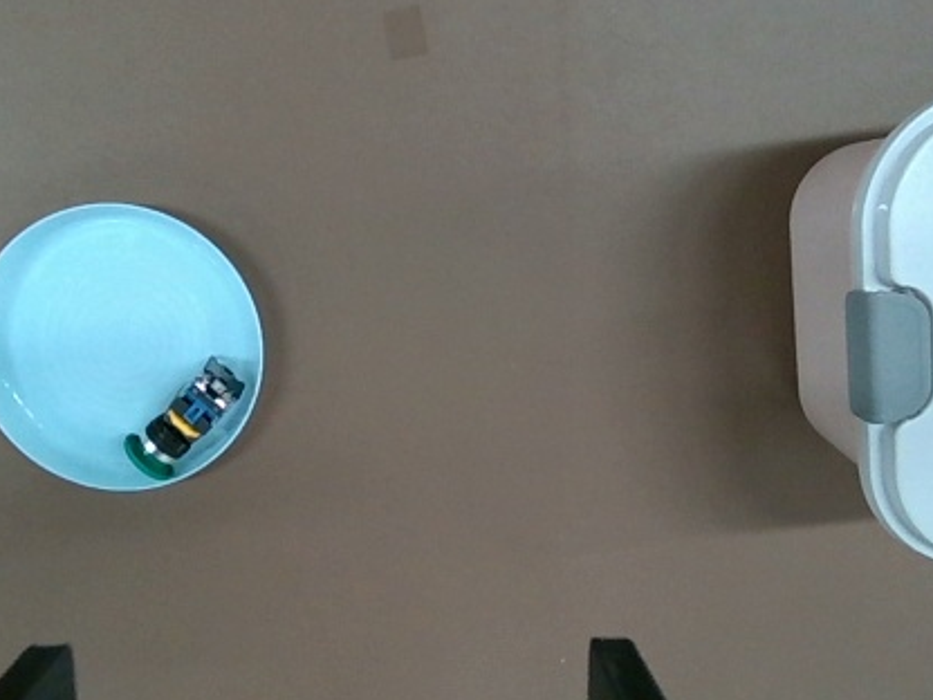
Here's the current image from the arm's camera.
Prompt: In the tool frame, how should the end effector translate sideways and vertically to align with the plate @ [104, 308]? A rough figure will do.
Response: Left 18 cm, up 4 cm

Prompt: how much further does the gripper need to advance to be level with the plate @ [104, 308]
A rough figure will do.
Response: Approx. 40 cm

